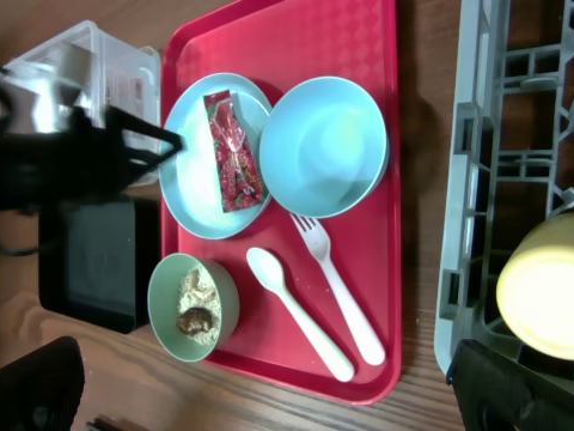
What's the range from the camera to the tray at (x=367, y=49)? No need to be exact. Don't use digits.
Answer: thirty-five centimetres
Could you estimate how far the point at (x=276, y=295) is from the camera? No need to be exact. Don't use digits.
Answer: forty centimetres
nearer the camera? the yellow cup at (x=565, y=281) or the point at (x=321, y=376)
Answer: the yellow cup at (x=565, y=281)
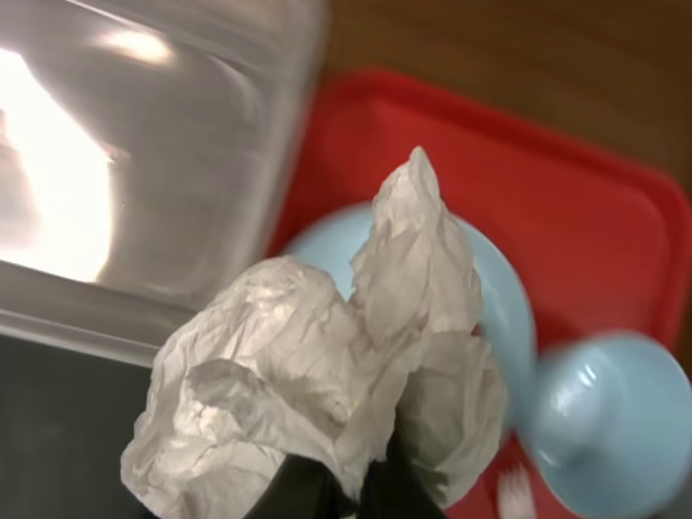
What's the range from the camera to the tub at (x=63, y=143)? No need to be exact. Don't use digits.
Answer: twenty-eight centimetres
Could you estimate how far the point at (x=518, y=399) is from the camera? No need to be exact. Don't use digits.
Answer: thirty-one centimetres
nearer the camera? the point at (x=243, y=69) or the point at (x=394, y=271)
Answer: the point at (x=394, y=271)
